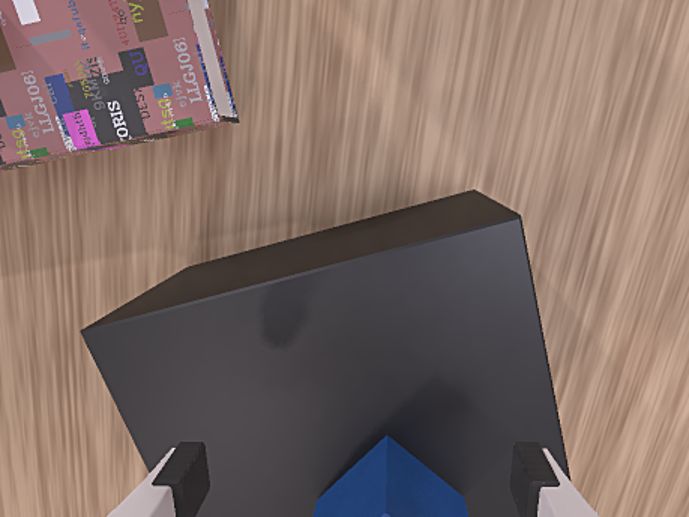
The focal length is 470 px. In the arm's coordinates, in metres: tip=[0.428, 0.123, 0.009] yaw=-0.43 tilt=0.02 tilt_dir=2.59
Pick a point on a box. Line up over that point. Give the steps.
Box: at (338, 371)
Spot straight below the gripper: (367, 394)
Error right in the image: about -0.009 m
Error up in the image: about 0.008 m
Image right, in the arm's axes = (cos(yaw), sin(yaw)) = (cos(-0.43), sin(-0.43)) = (0.909, -0.417)
Image up, in the arm's axes = (-sin(yaw), cos(yaw)) = (0.417, 0.909)
Move = error right * image right + error up * image up = -0.009 * (0.909, -0.417) + 0.008 * (0.417, 0.909) = (-0.005, 0.011) m
Target = tip + move = (0.428, 0.123) + (-0.005, 0.011) = (0.423, 0.134) m
Length of the move = sqrt((-0.005)^2 + 0.011^2) = 0.012 m
Lined up before the move (within 0.02 m)? 0.012 < 0.02, so yes
